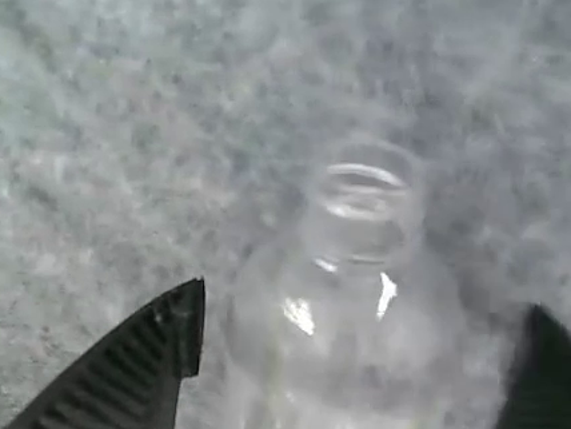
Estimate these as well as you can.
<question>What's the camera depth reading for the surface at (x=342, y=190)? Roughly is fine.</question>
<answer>12 cm</answer>
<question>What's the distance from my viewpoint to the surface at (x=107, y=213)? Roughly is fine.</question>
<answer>13 cm</answer>
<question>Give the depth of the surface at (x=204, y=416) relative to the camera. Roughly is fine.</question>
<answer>16 cm</answer>
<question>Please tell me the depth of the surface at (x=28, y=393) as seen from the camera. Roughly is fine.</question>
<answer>16 cm</answer>
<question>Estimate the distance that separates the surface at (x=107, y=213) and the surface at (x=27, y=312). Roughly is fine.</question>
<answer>4 cm</answer>
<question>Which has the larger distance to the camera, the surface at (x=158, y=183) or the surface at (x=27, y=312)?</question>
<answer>the surface at (x=27, y=312)</answer>
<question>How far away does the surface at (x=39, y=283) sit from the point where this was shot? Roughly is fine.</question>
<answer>14 cm</answer>
